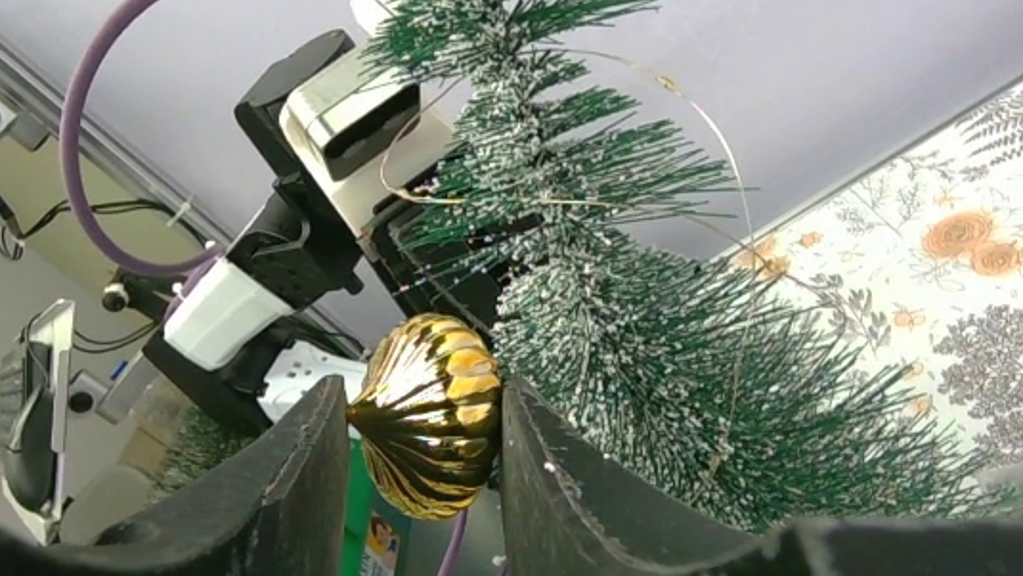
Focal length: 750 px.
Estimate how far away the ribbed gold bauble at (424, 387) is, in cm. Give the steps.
True size ≈ 3.9 cm
Edge pixels: (424, 314), (424, 519)
Size in pixels = 519 - 314 = 205 px
Distance from the camera = focal length × true size / size in pixels = 750 × 3.9 / 205 = 14.3 cm
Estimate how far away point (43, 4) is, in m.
0.71
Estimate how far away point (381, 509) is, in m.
0.71
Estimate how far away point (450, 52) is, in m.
0.18
